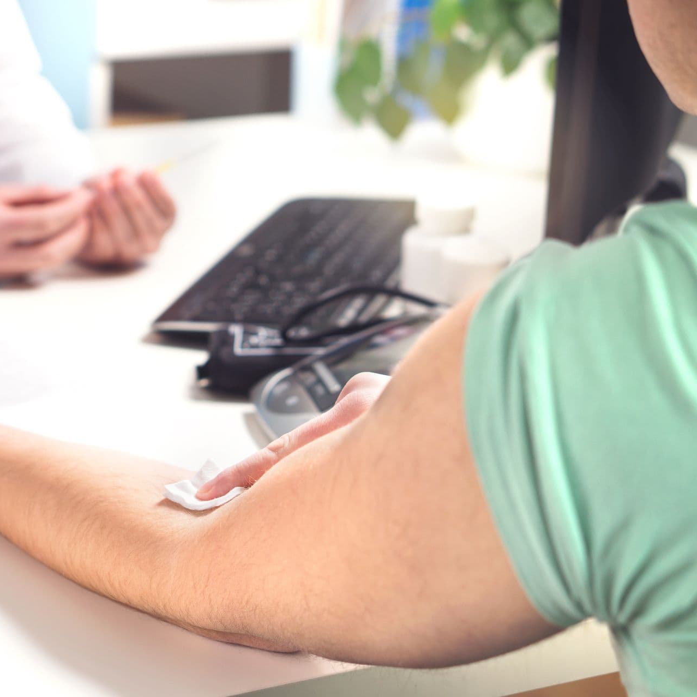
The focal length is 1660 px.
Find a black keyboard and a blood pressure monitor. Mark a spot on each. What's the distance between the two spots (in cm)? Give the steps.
Black keyboard: at (298, 266), depth: about 119.4 cm
Blood pressure monitor: at (331, 374), depth: about 95.9 cm
Offset in the image plane: about 7.5 cm
Depth offset = 119.4 - 95.9 = 23.5 cm
Distance = sqrt(offset in the image plane^2 + depth offset^2) = sqrt(7.5^2 + 23.5^2) = 24.7 cm
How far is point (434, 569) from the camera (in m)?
0.674
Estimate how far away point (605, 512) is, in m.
0.648
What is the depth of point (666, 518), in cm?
64.6
